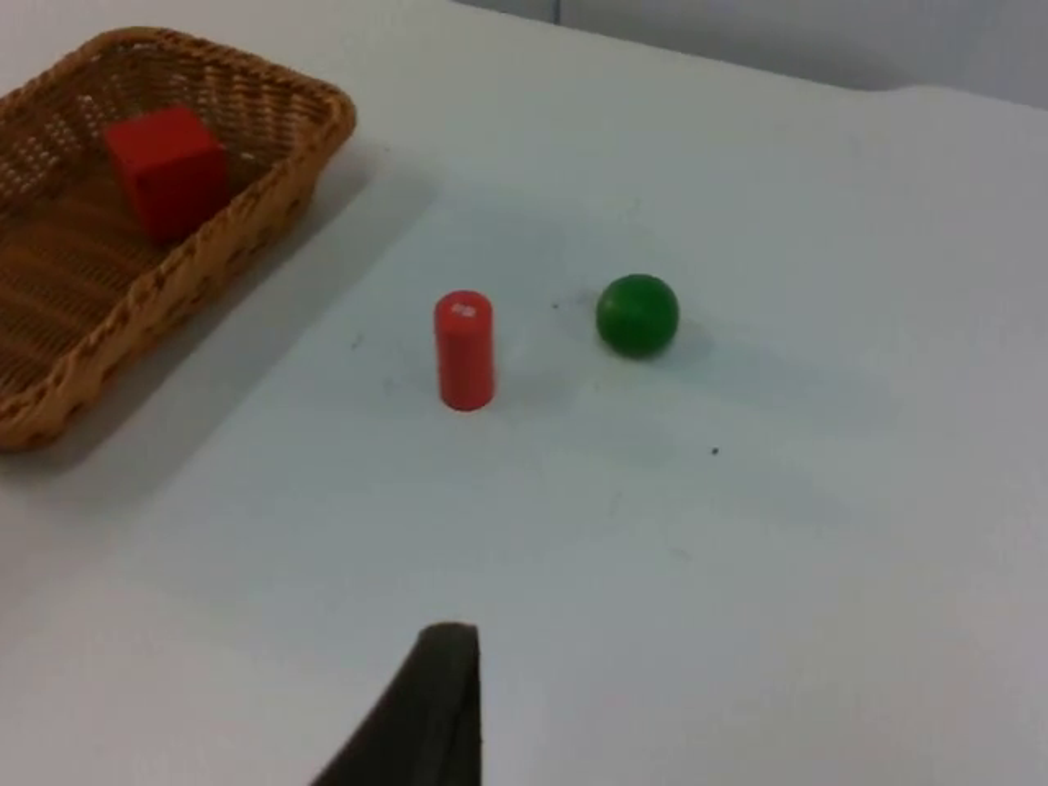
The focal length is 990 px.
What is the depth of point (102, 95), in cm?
63.2
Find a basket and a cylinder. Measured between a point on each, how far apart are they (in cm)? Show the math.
Basket: pixel (244, 205), depth ≈ 52.9 cm
Cylinder: pixel (465, 352), depth ≈ 47.8 cm
Gap in the image plane ≈ 14.4 cm
Depth gap = 52.9 - 47.8 = 5.1 cm
Straight-line distance = sqrt(gap in the image plane^2 + depth gap^2) = sqrt(14.4^2 + 5.1^2) = 15.3 cm
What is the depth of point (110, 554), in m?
0.456
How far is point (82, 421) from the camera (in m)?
0.508
